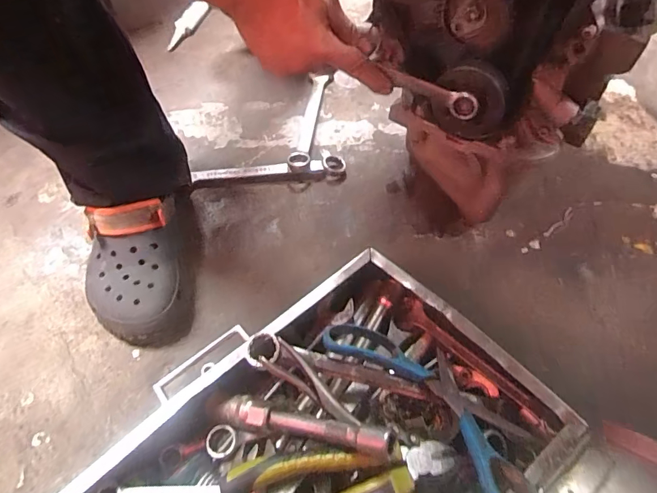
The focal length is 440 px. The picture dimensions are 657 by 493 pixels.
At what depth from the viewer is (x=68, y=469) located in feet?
1.407

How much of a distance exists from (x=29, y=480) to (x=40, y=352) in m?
0.137

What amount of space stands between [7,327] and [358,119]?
22.51 inches

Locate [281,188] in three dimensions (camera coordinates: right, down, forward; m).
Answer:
(-0.069, -0.085, 0.643)

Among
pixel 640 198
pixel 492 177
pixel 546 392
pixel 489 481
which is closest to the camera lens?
pixel 489 481

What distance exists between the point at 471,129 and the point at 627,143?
415mm

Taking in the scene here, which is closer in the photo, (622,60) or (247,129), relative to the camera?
(622,60)

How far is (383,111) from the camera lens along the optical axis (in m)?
0.735

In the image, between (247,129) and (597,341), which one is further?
(247,129)

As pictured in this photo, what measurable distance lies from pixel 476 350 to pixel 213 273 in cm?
33.0

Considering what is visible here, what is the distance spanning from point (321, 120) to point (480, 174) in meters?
0.325

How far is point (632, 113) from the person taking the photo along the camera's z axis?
2.409 ft

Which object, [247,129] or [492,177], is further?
[247,129]

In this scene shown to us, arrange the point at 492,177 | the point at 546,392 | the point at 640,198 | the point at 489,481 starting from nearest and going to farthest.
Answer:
the point at 489,481 → the point at 546,392 → the point at 492,177 → the point at 640,198

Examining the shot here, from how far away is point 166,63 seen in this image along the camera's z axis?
844 millimetres

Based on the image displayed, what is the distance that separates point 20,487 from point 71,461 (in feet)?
0.155

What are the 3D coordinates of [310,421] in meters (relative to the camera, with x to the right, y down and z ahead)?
(-0.015, 0.140, 0.351)

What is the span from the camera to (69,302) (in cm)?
53.8

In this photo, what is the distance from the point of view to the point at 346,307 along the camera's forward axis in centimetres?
43.2

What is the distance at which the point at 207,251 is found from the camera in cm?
58.3

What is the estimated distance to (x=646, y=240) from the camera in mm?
585

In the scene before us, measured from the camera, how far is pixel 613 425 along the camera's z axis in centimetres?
34.5

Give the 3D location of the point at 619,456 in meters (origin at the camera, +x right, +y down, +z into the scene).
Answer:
(0.219, 0.158, 0.330)
